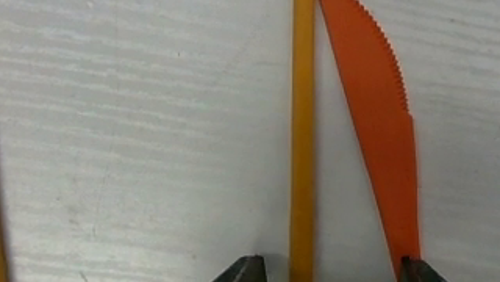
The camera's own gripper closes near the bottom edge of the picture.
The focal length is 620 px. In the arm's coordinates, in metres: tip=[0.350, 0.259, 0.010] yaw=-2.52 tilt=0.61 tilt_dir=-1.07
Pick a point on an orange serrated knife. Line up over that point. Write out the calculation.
Orange serrated knife: at (374, 110)
Going straight down, the gripper lands at: (327, 263)
Offset right in the image ≈ 0.011 m
Offset up in the image ≈ 0.038 m
Image right, in the arm's axes = (cos(yaw), sin(yaw)) = (cos(-2.52), sin(-2.52)) = (-0.813, -0.582)
Image up, in the arm's axes = (-sin(yaw), cos(yaw)) = (0.582, -0.813)
Move = offset right × image right + offset up × image up = 0.011 × (-0.813, -0.582) + 0.038 × (0.582, -0.813) = (0.013, -0.037) m
Goal = tip + move = (0.350, 0.259) + (0.013, -0.037) = (0.363, 0.222) m
Distance to move = √(0.013² + (-0.037)²) = 0.039 m
Lined up before moving (within 0.02 m)? 0.039 ≥ 0.02, so no
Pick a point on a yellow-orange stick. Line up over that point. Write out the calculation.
Yellow-orange stick: at (300, 126)
Going straight down, the gripper lands at: (327, 263)
Offset right in the image ≈ -0.006 m
Offset up in the image ≈ 0.034 m
Image right, in the arm's axes = (cos(yaw), sin(yaw)) = (cos(-2.52), sin(-2.52)) = (-0.813, -0.582)
Image up, in the arm's axes = (-sin(yaw), cos(yaw)) = (0.582, -0.813)
Move = offset right × image right + offset up × image up = -0.006 × (-0.813, -0.582) + 0.034 × (0.582, -0.813) = (0.025, -0.024) m
Goal = tip + move = (0.350, 0.259) + (0.025, -0.024) = (0.375, 0.235) m
Distance to move = √(0.025² + (-0.024)²) = 0.035 m
Lined up before moving (within 0.02 m)? 0.035 ≥ 0.02, so no
